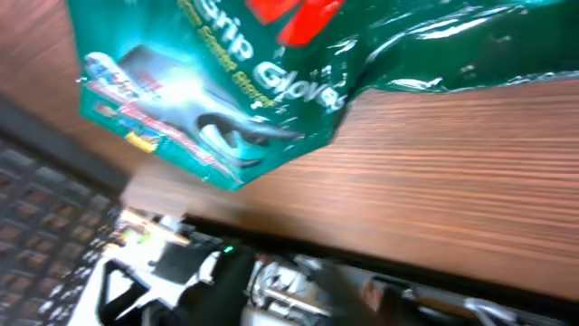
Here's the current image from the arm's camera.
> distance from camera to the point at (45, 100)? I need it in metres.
Measured from the camera, the point at (45, 100) is 0.274 metres away.
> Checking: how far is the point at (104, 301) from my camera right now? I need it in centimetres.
The point at (104, 301) appears at a camera distance of 35.5 centimetres.
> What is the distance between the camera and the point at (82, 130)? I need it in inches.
The point at (82, 130) sits 12.6 inches from the camera.
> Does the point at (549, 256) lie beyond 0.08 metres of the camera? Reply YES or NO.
YES.
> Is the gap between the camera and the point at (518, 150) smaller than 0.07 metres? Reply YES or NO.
NO.
